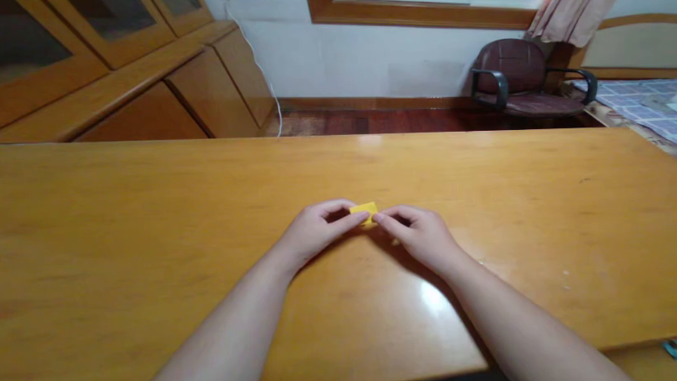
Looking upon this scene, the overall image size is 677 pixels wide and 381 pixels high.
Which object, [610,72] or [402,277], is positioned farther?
[610,72]

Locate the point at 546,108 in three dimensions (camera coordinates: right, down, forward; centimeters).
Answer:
(102.2, -52.6, 102.1)

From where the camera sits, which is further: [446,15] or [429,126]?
[429,126]

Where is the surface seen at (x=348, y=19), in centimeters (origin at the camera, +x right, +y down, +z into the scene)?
(2.7, -123.0, 124.3)

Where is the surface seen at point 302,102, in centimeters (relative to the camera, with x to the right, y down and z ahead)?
(-25.4, -81.9, 181.4)

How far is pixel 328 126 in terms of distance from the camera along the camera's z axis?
1773 mm

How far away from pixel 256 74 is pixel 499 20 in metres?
1.493

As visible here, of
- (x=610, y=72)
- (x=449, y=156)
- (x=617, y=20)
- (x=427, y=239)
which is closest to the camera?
(x=427, y=239)

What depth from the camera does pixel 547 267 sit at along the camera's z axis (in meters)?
0.338

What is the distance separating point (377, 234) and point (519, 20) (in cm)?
178.9

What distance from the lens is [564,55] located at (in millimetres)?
1141

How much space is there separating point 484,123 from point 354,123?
37.01 inches

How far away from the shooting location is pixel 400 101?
1747 millimetres

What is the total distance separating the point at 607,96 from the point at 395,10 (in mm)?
1381

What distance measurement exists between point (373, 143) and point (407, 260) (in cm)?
31.1

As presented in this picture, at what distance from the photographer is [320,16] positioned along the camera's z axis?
1243 millimetres

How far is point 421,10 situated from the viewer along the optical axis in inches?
43.94

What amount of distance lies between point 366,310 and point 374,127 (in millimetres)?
1562

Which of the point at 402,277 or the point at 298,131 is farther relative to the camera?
the point at 298,131

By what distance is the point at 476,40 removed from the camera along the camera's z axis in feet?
4.017

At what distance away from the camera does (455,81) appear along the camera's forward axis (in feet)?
5.102

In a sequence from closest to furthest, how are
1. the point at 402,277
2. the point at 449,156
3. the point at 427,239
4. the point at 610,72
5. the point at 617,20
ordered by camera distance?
the point at 427,239 < the point at 402,277 < the point at 449,156 < the point at 617,20 < the point at 610,72

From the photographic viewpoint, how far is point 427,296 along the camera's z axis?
347mm
